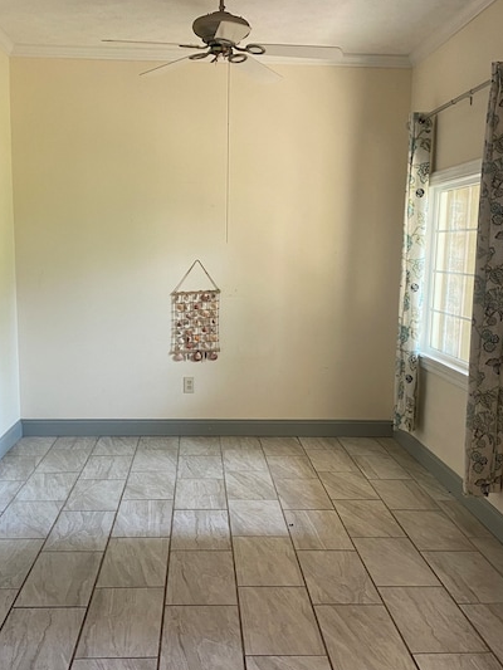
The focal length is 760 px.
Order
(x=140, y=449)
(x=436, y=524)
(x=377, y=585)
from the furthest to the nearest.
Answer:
(x=140, y=449), (x=436, y=524), (x=377, y=585)

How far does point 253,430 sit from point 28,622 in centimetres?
322

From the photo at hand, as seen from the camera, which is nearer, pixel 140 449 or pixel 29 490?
pixel 29 490

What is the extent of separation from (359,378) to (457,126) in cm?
207

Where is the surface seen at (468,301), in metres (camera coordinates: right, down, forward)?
(1.33, -0.20, 4.70)

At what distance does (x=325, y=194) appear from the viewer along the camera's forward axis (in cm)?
585

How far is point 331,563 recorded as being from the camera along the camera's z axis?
11.6ft

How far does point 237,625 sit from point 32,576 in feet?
3.33

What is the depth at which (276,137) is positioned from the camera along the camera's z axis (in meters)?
5.79

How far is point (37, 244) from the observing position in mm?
5753

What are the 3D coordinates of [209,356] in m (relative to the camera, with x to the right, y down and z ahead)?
(-0.33, 0.17, 5.92)

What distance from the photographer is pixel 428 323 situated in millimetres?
5384

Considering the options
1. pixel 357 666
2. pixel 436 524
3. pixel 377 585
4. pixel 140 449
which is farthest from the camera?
pixel 140 449

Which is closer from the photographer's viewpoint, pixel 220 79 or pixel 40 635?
pixel 40 635

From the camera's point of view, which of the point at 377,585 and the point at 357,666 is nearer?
the point at 357,666

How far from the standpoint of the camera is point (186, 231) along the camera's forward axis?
582 cm

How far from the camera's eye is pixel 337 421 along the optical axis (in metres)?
6.01

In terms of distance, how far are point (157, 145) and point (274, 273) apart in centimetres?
128

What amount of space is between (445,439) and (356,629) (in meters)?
2.12

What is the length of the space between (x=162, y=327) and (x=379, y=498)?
2.24 meters

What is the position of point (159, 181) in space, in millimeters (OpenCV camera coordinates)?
(-690, -1137, 5762)

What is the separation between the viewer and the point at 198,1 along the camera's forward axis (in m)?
4.50

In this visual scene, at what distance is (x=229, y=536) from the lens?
3856mm
